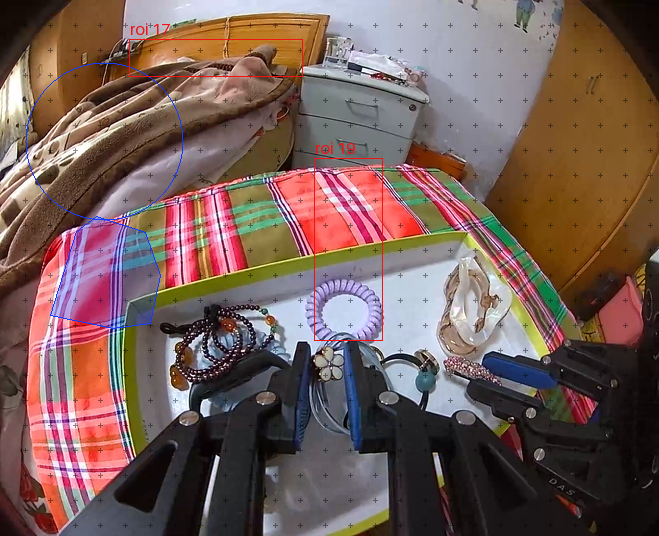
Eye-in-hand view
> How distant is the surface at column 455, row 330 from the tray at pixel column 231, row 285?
14.9 cm.
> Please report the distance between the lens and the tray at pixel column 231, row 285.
14.7 cm.
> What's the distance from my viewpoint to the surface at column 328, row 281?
17.9 cm.
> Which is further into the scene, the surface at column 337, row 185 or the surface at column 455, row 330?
The surface at column 337, row 185.
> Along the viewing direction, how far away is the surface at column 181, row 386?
12.4 cm.
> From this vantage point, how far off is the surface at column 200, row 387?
10.6 cm.
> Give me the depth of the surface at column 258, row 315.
16.1 cm.
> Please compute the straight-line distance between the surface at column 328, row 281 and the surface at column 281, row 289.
3.4 cm.
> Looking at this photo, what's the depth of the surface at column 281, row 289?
16.6 cm.
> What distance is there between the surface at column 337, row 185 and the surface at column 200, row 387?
23.1 cm.
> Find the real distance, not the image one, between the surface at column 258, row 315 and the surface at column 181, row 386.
6.9 cm.
